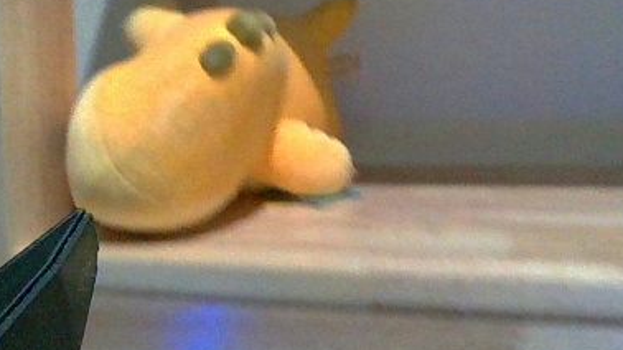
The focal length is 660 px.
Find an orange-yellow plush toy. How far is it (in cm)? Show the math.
Pixel: (220, 106)
Edges: (206, 11), (219, 209)
Size in the image = sqrt((219 - 206)**2 + (209 - 11)**2) = 198 px
True size ~ 10.0 cm
Distance = focal length * true size / size in the image = 660 * 10.0 / 198 = 33.3 cm
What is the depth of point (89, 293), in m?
0.098
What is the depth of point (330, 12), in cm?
51.1
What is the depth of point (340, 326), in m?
0.270
